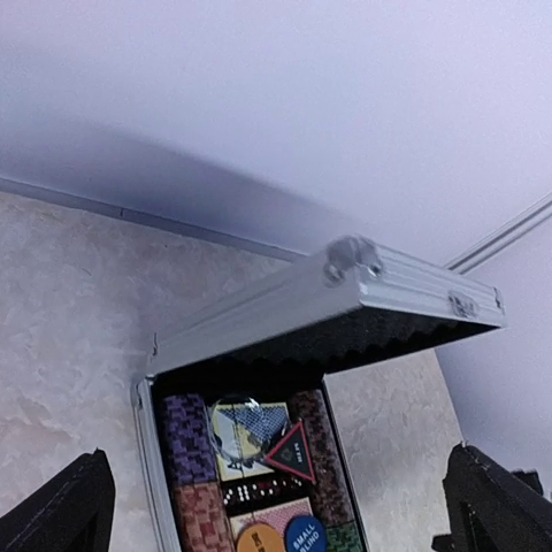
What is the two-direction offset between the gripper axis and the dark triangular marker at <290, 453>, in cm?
Move the gripper 1.6 centimetres right and 20.7 centimetres down.
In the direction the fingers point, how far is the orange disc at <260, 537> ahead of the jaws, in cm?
Roughly 10.0 centimetres.
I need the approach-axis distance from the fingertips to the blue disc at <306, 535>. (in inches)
Something like 4.6 inches.
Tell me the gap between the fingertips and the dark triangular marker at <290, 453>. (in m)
It measures 0.272 metres.
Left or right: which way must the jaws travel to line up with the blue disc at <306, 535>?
Looks like right.
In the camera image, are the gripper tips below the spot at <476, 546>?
No.
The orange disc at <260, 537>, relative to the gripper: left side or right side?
Left for the orange disc at <260, 537>.
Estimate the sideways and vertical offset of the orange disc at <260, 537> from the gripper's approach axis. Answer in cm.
The alignment correction needed for the orange disc at <260, 537> in gripper coordinates is 1.1 centimetres left and 22.8 centimetres down.
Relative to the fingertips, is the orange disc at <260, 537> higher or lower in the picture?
The orange disc at <260, 537> is lower in the picture.
